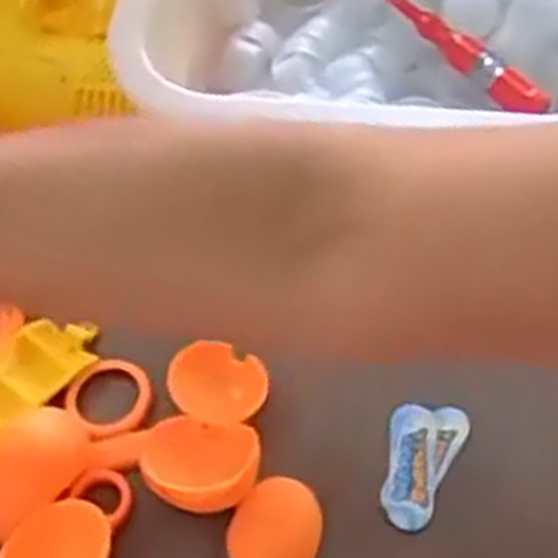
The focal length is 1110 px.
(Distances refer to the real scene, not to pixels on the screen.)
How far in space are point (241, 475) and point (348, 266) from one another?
13.4 cm

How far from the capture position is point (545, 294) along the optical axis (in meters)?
0.295

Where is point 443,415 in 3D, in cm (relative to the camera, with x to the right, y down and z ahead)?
(6.9, 5.6, 46.5)

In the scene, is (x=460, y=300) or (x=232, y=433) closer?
(x=460, y=300)

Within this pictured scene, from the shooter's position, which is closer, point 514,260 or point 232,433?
point 514,260

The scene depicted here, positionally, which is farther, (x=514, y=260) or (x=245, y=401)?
(x=245, y=401)

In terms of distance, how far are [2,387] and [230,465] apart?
0.104 meters

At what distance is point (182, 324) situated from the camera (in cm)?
36.8

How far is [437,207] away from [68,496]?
0.711 feet

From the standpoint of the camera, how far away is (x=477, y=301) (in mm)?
309

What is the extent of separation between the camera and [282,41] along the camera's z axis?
56.3 centimetres

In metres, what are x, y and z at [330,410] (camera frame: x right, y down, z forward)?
(0.022, 0.054, 0.469)

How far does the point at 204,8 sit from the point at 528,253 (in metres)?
0.325

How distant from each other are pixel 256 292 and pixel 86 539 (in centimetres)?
14.6

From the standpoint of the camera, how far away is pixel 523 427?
0.466m

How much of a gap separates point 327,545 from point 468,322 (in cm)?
16.9

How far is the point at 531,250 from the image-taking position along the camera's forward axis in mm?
293

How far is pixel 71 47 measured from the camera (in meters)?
0.525

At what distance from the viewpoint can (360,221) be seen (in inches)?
12.64

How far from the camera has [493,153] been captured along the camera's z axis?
0.998 ft

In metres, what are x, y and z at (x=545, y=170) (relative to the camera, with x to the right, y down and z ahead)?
(0.071, -0.029, 0.292)
